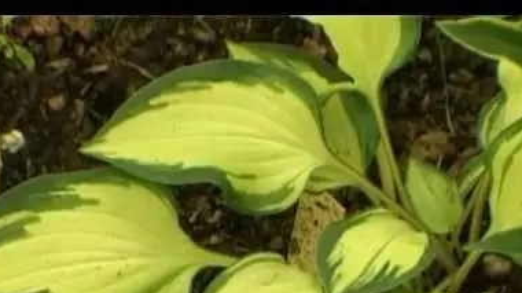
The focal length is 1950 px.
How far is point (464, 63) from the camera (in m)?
0.71
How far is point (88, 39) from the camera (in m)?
0.71
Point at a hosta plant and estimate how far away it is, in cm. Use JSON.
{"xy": [264, 165], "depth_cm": 70.8}
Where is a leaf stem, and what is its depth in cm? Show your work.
Pixel: (474, 237)
Edges: (454, 292), (489, 174)
Apparent size = sqrt((489 - 454)^2 + (292 - 174)^2) = 123 px
True size ≈ 4.5 cm
Distance = focal length * true size / apparent size = 1950 * 4.5 / 123 = 71.3 cm
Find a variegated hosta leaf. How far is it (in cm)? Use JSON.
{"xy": [77, 262], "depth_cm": 70.6}
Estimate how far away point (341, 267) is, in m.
0.70
